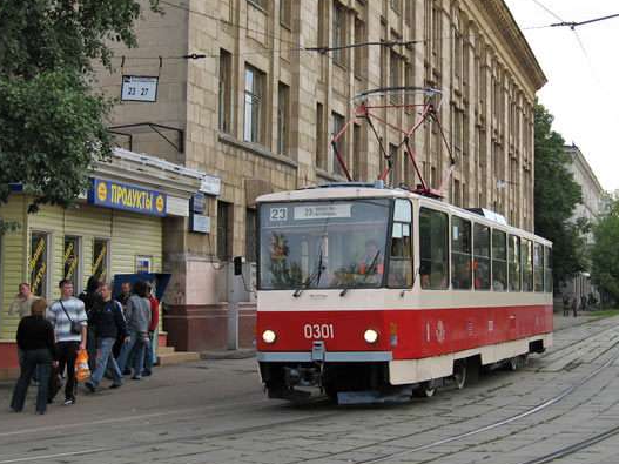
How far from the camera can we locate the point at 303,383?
1388 cm

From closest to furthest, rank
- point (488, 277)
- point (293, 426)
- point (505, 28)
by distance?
point (293, 426) < point (488, 277) < point (505, 28)

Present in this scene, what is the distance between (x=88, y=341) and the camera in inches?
658

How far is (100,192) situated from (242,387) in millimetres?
5147

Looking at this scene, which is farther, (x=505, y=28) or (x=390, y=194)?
(x=505, y=28)

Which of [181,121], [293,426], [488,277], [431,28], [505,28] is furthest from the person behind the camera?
[505,28]

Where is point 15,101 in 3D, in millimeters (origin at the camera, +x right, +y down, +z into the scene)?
(-3849, -1712, 12924)

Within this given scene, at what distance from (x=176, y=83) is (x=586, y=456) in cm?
1587

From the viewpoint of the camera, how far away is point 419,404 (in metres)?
14.8

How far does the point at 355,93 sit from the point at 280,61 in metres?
6.31

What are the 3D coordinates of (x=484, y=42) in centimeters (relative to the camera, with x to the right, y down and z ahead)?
(1047, -1132, 5717)

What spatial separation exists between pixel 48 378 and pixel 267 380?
10.0ft

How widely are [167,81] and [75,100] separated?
33.1 feet

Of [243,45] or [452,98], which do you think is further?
[452,98]

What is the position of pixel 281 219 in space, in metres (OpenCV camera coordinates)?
(-0.41, -0.19, 14.26)

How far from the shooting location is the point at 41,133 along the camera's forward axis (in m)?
13.0

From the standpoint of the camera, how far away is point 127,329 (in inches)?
674

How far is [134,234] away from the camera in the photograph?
21982 millimetres

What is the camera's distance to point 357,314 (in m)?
13.4

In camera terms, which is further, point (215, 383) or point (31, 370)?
point (215, 383)

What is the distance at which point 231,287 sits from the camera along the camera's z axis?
24.8m

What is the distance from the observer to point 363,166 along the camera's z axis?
117ft

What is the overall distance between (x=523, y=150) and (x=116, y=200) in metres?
54.2
